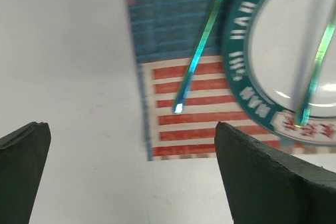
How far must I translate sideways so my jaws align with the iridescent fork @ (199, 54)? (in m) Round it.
Probably 0.07m right.

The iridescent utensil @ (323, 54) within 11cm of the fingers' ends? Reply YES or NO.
NO

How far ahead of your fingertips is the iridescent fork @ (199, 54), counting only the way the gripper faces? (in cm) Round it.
13cm along the approach axis.

